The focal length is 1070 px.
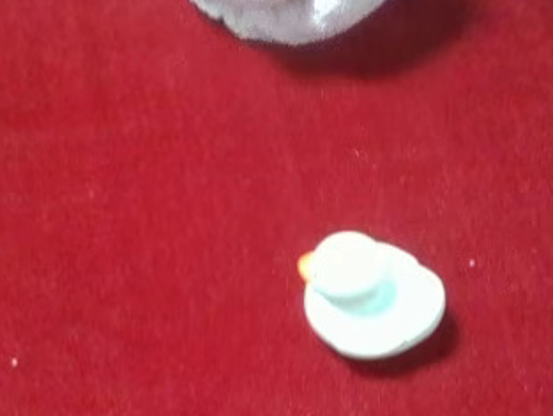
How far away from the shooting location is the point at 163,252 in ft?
1.462

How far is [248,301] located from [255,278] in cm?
1.1

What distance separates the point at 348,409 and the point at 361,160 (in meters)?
0.118

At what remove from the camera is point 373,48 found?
50.1 cm

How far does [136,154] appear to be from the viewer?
476mm

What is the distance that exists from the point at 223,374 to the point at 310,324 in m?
0.040

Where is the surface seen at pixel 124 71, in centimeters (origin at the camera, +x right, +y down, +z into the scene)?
(-7.1, -6.4, 50.5)

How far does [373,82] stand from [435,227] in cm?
8.1

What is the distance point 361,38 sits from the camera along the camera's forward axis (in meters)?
0.504

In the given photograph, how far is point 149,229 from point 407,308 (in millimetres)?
117

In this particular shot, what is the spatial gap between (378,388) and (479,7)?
19.8 centimetres

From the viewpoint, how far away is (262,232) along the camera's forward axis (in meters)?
0.449

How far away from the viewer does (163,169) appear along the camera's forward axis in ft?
1.546

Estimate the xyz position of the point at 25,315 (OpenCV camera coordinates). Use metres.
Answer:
(-0.101, 0.043, 0.428)

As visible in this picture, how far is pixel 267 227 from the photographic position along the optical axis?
1.480 ft

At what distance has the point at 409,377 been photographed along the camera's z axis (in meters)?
0.408

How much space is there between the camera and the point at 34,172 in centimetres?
47.3

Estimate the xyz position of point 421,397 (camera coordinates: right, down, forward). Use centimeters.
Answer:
(5.4, 7.1, 40.3)
